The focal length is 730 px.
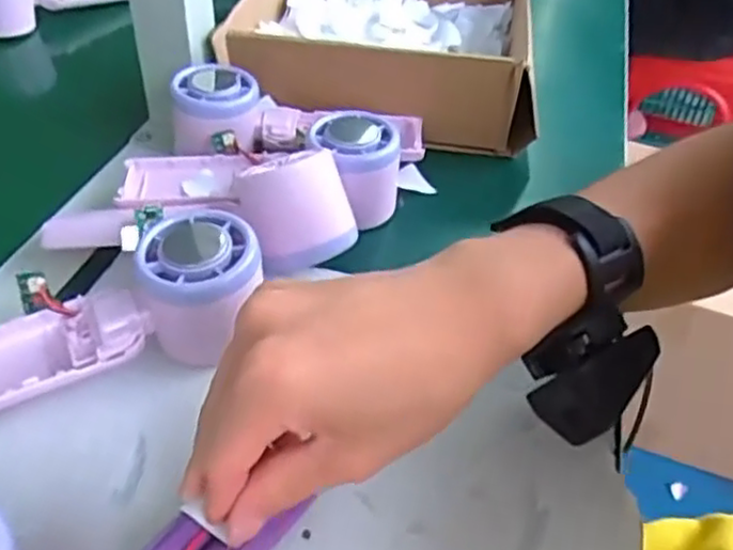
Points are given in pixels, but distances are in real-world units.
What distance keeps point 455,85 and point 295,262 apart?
0.590 feet

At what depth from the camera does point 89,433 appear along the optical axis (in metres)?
0.325

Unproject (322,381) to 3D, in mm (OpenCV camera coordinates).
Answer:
(-14, 33, 232)

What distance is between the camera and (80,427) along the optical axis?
1.068 ft

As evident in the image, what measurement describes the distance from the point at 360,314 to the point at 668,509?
40.82 inches

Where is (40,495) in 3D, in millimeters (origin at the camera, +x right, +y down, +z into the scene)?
(-131, 88, 301)

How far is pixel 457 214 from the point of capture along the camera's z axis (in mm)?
475

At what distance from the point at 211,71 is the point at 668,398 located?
3.054 ft

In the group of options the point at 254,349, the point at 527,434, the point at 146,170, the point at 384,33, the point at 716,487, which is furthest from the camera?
the point at 716,487

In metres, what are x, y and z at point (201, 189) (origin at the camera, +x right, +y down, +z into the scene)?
(-0.101, -0.053, 0.448)

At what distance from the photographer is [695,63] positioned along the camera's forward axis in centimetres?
135.1

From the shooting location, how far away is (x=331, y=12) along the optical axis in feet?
1.958

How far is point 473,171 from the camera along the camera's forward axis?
0.500 m

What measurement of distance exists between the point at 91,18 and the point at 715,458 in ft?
3.510

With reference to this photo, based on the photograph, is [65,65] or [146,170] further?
[65,65]

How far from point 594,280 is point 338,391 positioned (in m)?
0.119

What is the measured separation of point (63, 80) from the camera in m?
0.686

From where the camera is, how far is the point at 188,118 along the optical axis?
0.453 m

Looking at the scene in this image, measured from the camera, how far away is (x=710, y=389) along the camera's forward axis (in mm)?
1104

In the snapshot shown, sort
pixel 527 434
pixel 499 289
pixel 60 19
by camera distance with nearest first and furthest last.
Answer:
pixel 499 289
pixel 527 434
pixel 60 19

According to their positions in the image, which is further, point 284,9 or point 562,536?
point 284,9

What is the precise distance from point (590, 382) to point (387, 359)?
9.5cm

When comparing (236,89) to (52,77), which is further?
(52,77)
